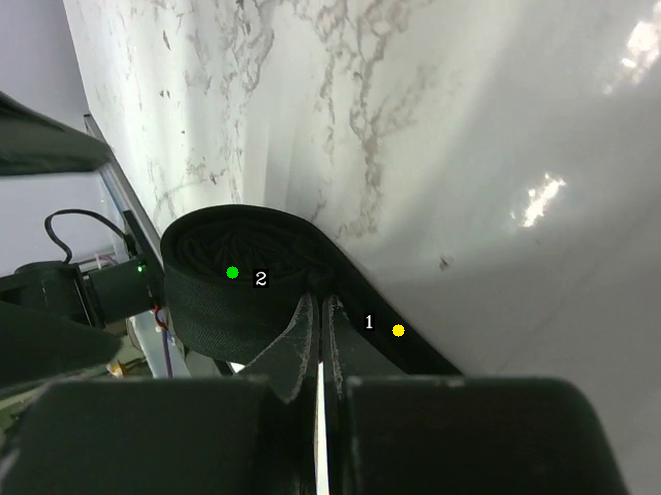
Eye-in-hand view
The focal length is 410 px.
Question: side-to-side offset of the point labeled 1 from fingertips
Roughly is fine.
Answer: 24 millimeters right

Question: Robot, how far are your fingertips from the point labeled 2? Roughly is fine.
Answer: approximately 35 millimeters

